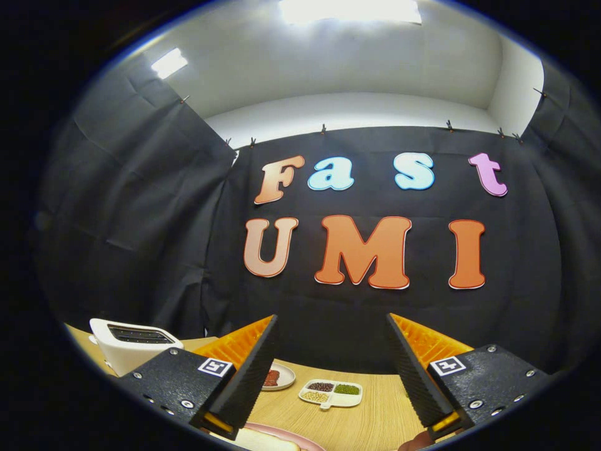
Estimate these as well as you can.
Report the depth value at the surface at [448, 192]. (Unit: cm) 73.6 cm
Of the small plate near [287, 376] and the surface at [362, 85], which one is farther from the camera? the surface at [362, 85]
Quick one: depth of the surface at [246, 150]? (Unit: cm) 154.4 cm
